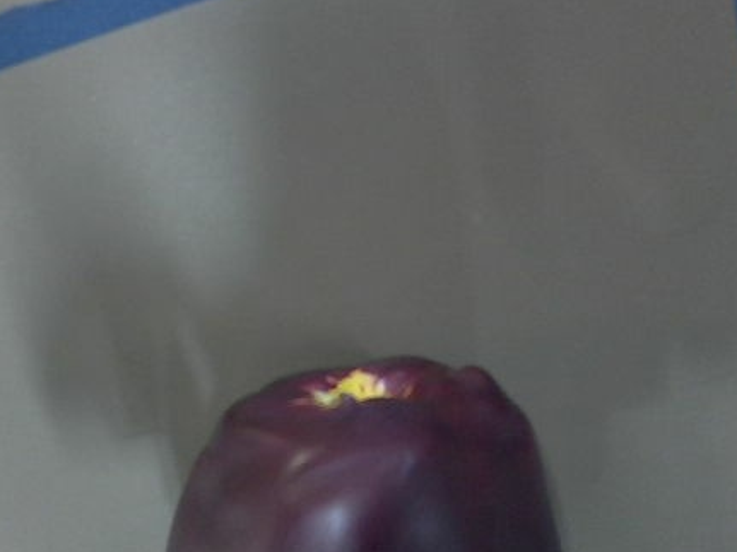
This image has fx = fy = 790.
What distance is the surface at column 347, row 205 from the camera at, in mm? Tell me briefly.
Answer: Measured from the camera, the surface at column 347, row 205 is 159 millimetres away.
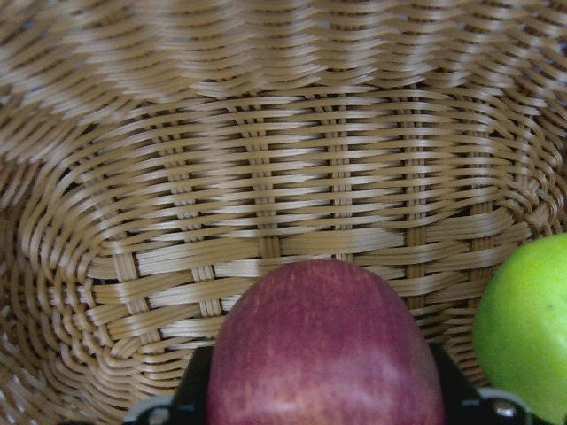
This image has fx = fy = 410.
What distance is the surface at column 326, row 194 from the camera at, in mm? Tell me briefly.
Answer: Measured from the camera, the surface at column 326, row 194 is 180 millimetres away.
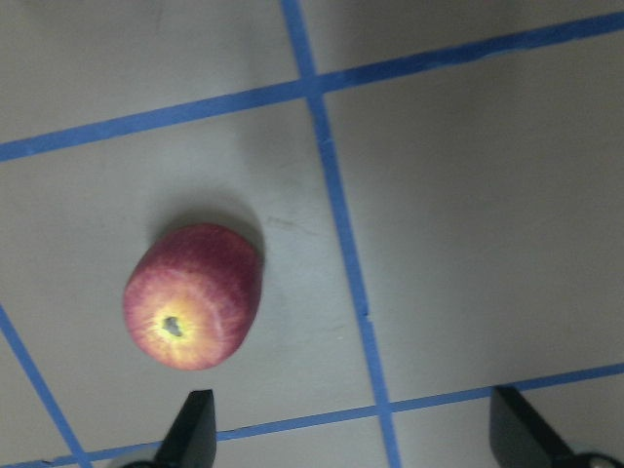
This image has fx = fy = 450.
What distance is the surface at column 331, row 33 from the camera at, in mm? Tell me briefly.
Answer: Measured from the camera, the surface at column 331, row 33 is 240 millimetres away.
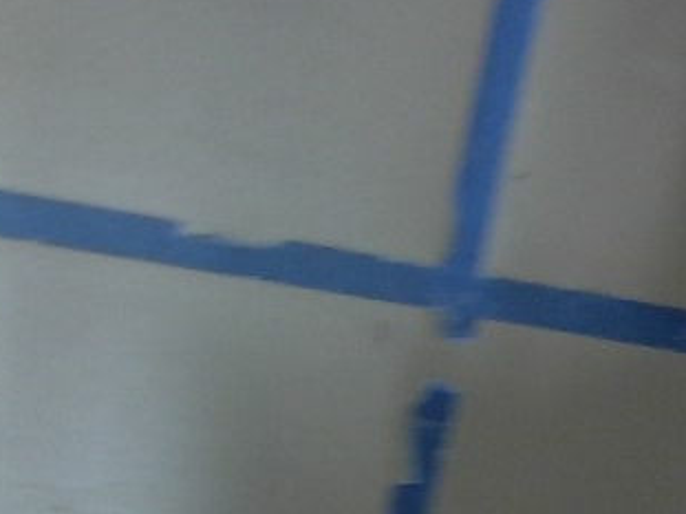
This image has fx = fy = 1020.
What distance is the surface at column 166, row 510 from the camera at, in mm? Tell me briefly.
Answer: Measured from the camera, the surface at column 166, row 510 is 241 millimetres away.
